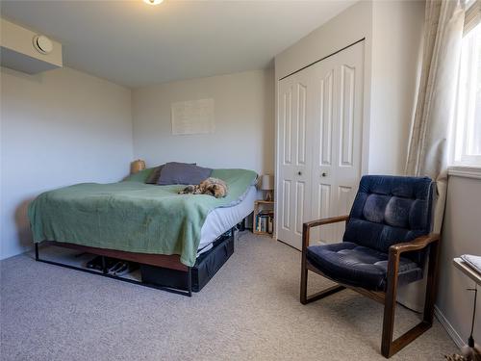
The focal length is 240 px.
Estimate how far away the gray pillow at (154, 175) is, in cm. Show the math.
Edge pixels: (145, 182), (164, 164)
True span ~ 38.3 cm
Span in pixels = sqrt((164 - 145)**2 + (182 - 164)**2) = 26 px
Distance from the camera = focal length * true span / span in pixels = 240 * 38.3 / 26 = 353.5 cm
